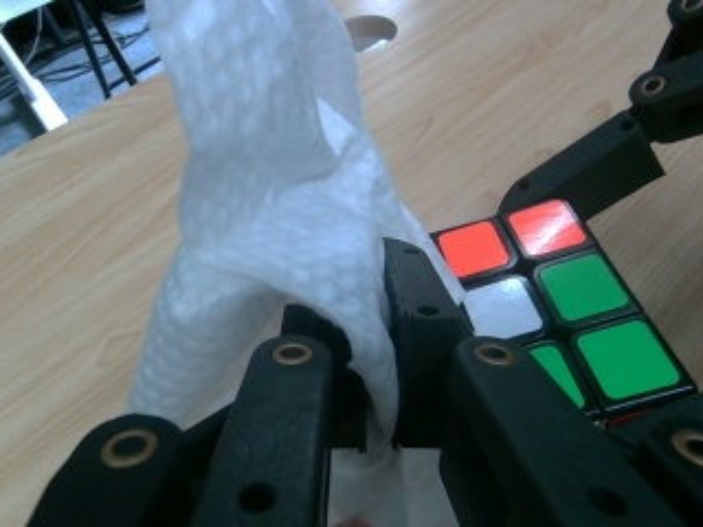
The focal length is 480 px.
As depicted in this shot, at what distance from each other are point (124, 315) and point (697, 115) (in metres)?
0.22

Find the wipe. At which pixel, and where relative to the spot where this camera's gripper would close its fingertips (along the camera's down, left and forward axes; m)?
(273, 209), offset (-0.017, 0.016, -0.027)

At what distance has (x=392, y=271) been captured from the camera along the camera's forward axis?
0.294ft

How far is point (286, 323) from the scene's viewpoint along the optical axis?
0.09 metres

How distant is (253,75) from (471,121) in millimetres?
209

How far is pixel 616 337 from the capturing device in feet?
0.34

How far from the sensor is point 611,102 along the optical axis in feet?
0.86

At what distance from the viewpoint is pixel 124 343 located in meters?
0.20

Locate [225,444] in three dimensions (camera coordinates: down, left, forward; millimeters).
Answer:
(21, 15, 54)

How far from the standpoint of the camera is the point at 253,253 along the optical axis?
8.3cm

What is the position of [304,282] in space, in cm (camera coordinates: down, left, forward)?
(0.3, 0.8, 8.0)

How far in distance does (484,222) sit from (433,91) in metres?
0.18

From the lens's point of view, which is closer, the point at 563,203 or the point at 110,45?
the point at 563,203

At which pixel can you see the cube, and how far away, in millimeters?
(556, 295), 110 millimeters

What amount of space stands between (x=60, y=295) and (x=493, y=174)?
22.0cm

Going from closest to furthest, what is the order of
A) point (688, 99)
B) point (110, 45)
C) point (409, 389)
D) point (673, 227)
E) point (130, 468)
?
point (130, 468), point (409, 389), point (688, 99), point (673, 227), point (110, 45)

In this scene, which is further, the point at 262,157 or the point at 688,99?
the point at 688,99

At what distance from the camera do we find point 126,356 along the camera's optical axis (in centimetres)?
19.8

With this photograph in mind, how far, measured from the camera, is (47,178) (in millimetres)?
278
